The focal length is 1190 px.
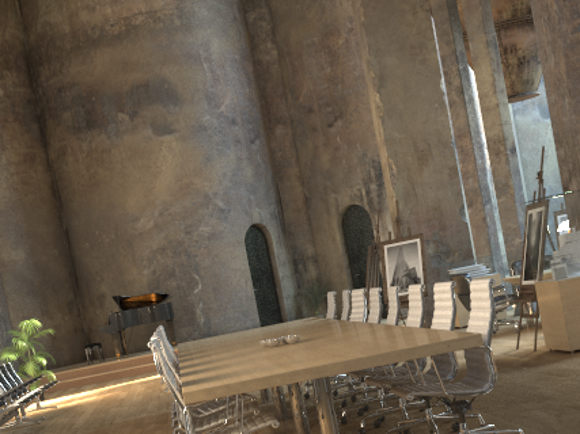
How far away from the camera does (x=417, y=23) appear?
1994cm

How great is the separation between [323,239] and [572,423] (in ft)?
65.7

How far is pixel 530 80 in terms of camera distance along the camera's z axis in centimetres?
2227

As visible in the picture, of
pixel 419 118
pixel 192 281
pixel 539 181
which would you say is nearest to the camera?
pixel 539 181

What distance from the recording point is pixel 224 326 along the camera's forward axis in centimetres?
2579

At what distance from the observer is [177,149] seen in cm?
2593

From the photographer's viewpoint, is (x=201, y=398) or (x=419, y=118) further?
(x=419, y=118)

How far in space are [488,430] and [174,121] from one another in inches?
776

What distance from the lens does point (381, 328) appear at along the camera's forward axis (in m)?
8.63

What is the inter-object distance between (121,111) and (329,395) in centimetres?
1949

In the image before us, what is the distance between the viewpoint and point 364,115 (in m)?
26.6

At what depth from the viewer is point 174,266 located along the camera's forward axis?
25717mm

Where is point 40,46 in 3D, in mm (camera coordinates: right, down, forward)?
(-5553, -3746, 26913)

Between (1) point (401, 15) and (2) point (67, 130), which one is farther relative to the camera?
(2) point (67, 130)

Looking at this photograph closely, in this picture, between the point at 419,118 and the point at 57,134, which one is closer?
the point at 419,118

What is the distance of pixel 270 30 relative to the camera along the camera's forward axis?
28278 millimetres

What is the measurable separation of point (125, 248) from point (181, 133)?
8.99 ft

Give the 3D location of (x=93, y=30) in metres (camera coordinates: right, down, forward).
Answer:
(-4.23, -3.95, 26.07)

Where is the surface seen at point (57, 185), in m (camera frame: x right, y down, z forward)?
(-5.29, -0.73, 27.23)

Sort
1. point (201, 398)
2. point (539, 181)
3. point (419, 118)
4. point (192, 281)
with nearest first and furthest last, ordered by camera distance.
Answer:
point (201, 398)
point (539, 181)
point (419, 118)
point (192, 281)

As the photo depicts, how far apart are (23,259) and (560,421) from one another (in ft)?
64.6

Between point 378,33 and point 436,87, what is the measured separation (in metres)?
1.28

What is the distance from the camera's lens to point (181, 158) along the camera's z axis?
25927 millimetres
